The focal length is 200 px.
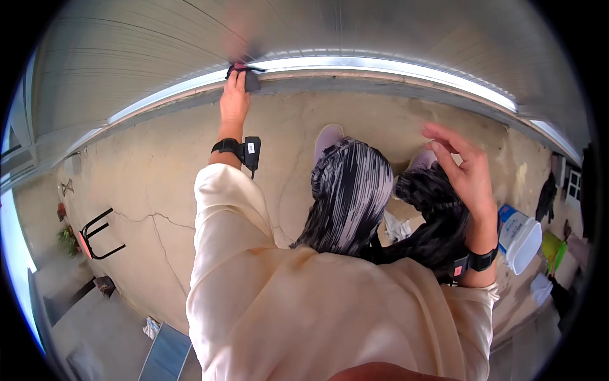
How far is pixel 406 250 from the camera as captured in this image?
384 mm

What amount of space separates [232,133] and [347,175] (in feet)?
0.914

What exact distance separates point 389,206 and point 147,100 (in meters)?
1.019

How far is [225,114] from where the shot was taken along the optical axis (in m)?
0.409

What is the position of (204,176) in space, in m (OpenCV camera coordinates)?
(-0.167, -0.029, 0.321)

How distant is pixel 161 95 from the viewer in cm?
48.4

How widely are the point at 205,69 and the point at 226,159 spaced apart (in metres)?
0.290

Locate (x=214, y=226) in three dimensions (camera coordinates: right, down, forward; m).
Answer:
(-0.117, 0.047, 0.253)

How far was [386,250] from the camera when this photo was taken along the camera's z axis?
43.5 cm

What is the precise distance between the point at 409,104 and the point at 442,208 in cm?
43.2

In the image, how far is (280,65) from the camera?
42.5cm

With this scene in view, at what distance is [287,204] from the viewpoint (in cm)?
80.0

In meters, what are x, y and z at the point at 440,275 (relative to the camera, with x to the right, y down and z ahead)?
(0.282, 0.165, 0.285)

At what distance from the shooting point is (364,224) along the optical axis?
0.285 m

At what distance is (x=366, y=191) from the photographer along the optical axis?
0.250m

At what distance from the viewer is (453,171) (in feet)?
0.597

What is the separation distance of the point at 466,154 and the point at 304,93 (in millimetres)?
599

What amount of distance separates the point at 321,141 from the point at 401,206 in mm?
400
